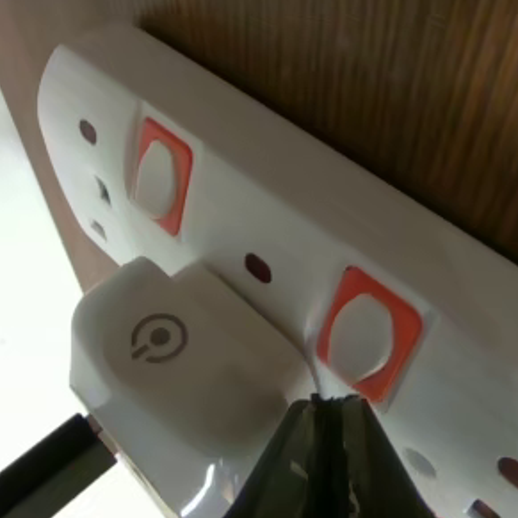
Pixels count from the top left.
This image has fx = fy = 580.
In this image, the depth of the red switch at [372, 324] is roughly 9.5 cm.
To grasp the red switch at [372, 324], the gripper must open about 1.6 cm.
